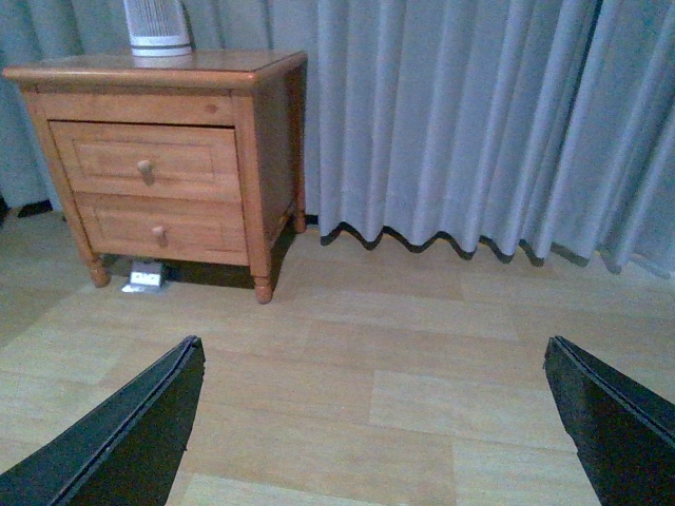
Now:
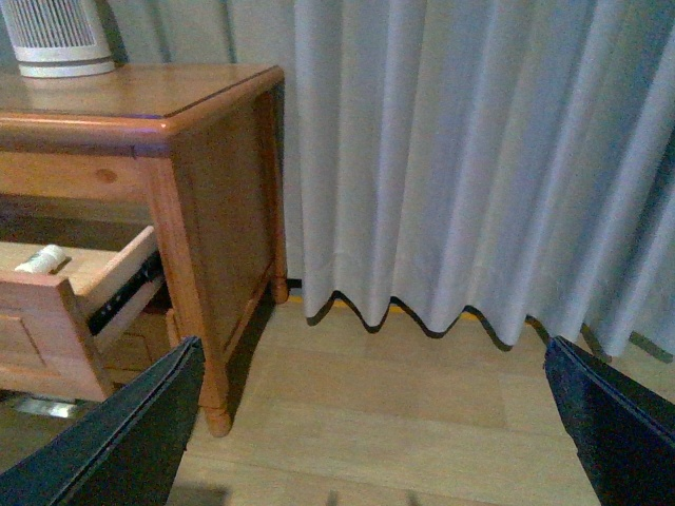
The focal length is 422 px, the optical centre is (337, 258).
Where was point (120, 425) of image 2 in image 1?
on the gripper
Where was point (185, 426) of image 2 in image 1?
on the gripper
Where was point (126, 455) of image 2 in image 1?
on the gripper
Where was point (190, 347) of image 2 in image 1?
on the gripper
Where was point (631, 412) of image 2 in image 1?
on the gripper
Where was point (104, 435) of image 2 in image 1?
on the gripper
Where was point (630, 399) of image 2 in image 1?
on the gripper
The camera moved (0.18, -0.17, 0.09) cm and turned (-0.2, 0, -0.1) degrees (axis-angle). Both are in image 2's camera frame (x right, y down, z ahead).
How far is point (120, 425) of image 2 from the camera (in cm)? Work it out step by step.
Same point in image 1: it moves with the camera, so can't triangulate
Depth by eye ≈ 7.0 cm
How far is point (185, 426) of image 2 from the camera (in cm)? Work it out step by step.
Same point in image 1: it moves with the camera, so can't triangulate
Depth by eye ≈ 9.0 cm
